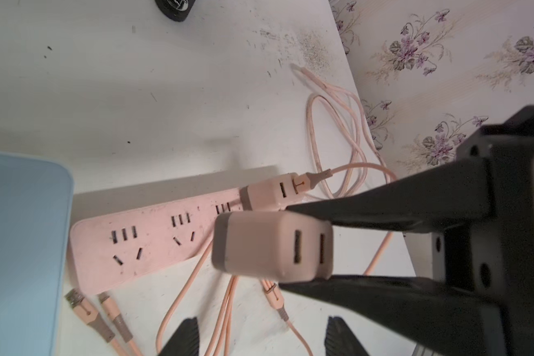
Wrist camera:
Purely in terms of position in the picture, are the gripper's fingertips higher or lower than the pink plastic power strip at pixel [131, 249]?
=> Lower
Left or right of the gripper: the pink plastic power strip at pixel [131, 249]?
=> Left
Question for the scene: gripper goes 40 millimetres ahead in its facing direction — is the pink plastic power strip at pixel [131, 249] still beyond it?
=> Yes
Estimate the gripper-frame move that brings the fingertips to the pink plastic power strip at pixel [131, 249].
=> 90 millimetres left, 38 millimetres down and 83 millimetres forward
